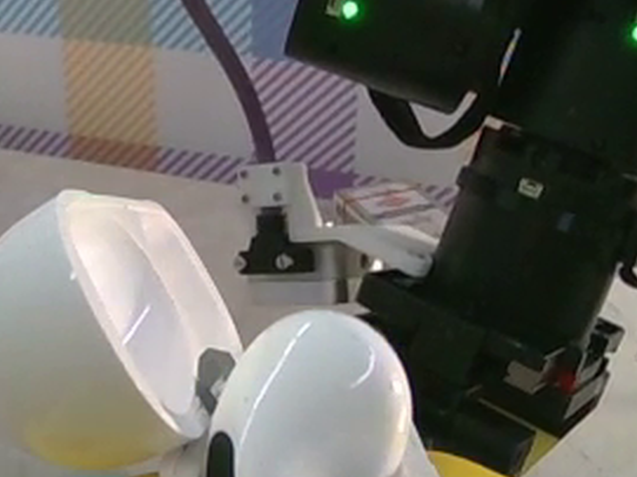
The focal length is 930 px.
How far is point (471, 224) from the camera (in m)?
0.287
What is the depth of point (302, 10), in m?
0.277
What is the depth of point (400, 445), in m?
0.070
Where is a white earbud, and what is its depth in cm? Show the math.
Location: (311, 414)
Edge pixels: (218, 399), (411, 410)
Apparent size = √((411 - 218)² + (410 - 399)²) = 193 px
Real size ≈ 1.5 cm
Depth = focal length · real size / apparent size = 930 · 1.5 / 193 = 7.2 cm
